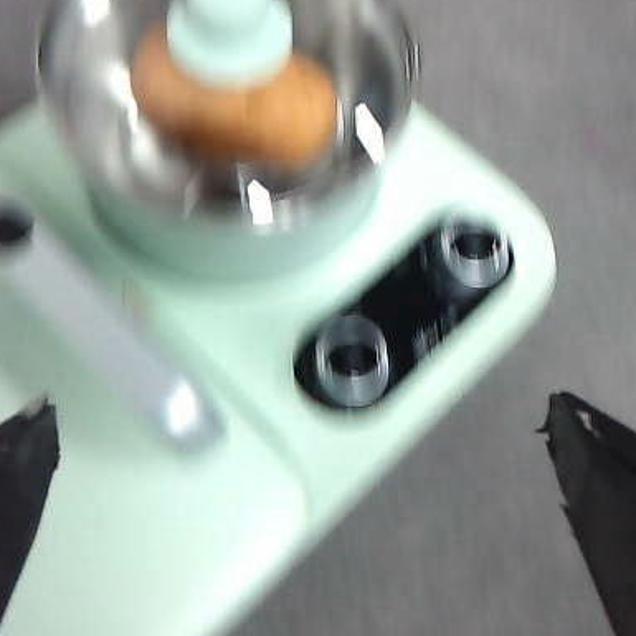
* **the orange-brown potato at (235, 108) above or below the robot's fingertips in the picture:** above
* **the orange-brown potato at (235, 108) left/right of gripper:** left
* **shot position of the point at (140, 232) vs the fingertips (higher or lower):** higher
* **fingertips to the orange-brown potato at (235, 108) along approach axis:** 21 centimeters
